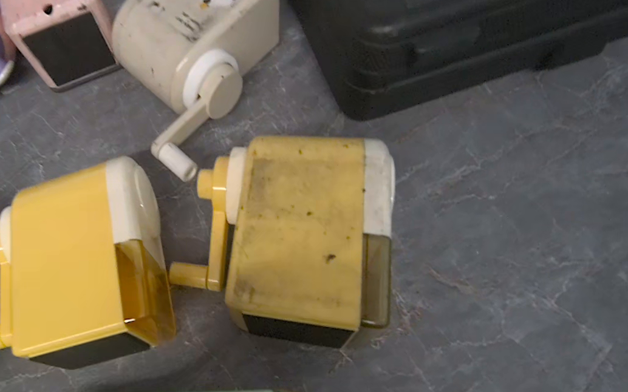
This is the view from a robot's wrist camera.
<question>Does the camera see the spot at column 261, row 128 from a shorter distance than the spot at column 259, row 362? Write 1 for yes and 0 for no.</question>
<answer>0</answer>
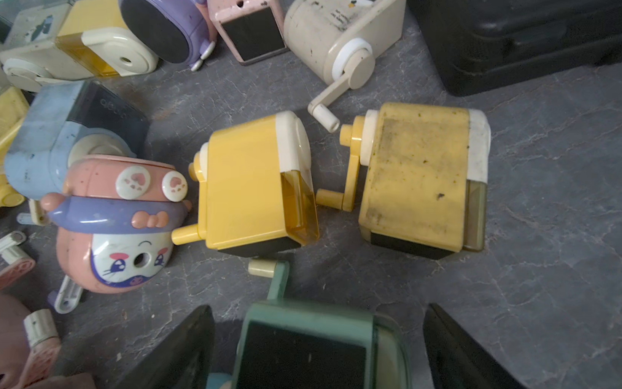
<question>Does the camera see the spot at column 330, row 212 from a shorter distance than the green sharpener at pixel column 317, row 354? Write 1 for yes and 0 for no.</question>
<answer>0</answer>
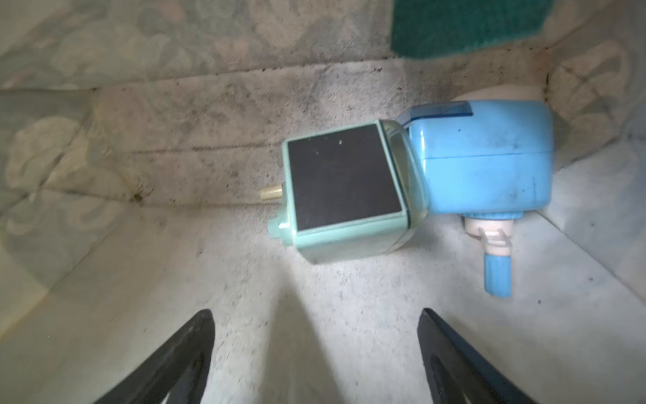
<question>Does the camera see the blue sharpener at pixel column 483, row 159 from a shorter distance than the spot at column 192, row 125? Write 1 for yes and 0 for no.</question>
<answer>1</answer>
